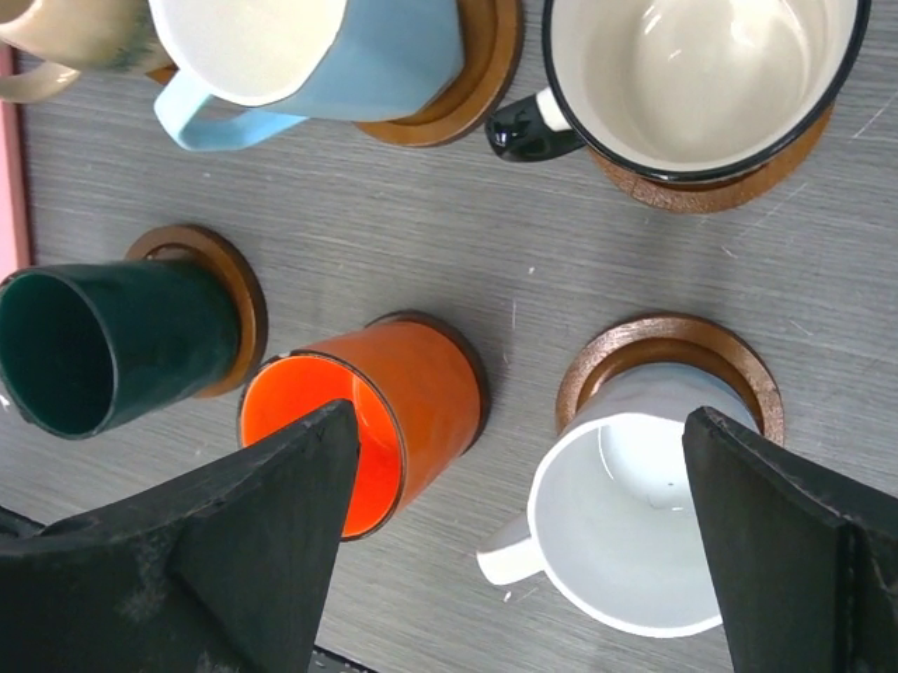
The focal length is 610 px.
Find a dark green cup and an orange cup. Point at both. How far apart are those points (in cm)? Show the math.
Dark green cup: at (115, 332), depth ≈ 28.9 cm
Orange cup: at (400, 368), depth ≈ 26.4 cm
Gap across the image ≈ 14.4 cm
Depth gap = 28.9 - 26.4 = 2.5 cm
Distance = √(gap across the image² + depth gap²) = √(14.4² + 2.5²) = 14.6 cm
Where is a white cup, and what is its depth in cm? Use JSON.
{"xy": [606, 532], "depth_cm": 26.7}
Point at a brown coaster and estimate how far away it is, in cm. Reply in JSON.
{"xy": [181, 241], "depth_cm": 36.2}
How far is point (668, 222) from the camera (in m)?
0.284
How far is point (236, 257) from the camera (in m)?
0.360
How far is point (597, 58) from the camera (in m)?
0.212
